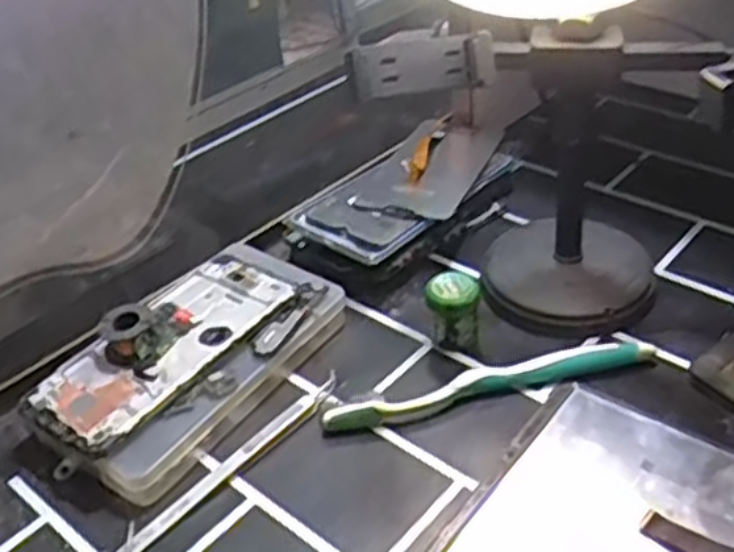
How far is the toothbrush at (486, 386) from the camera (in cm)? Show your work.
Edges: (320, 420), (655, 350)
True span across the line of sight ≈ 19.0 cm
Span in pixels = √((655 − 320)² + (420 − 350)²) = 342 px
Focal length ≈ 880 px
Depth = focal length × true span / span in pixels = 880 × 19.0 / 342 = 48.9 cm
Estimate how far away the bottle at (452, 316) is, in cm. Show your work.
Edges: (452, 270), (452, 350)
True span across the line of sight ≈ 4.7 cm
Span in pixels = 350 − 270 = 80 px
Depth = focal length × true span / span in pixels = 880 × 4.7 / 80 = 51.7 cm
